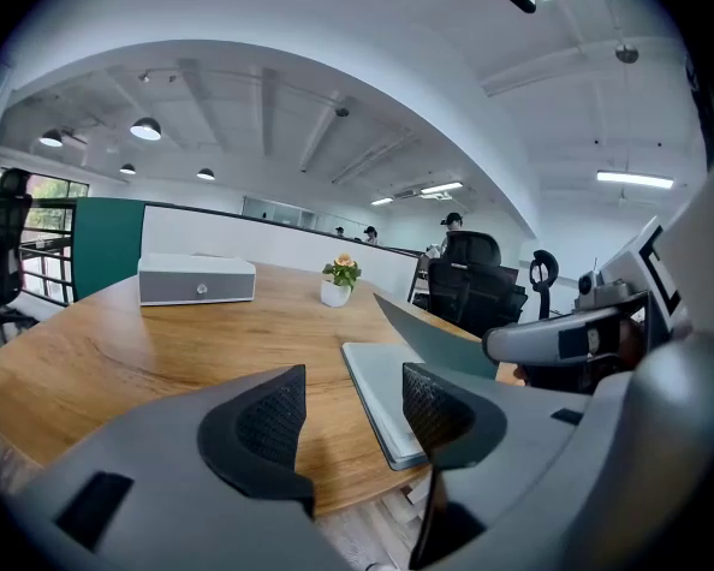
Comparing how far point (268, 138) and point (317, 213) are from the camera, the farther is point (317, 213).
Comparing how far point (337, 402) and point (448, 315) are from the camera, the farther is point (448, 315).
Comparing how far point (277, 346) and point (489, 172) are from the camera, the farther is point (489, 172).
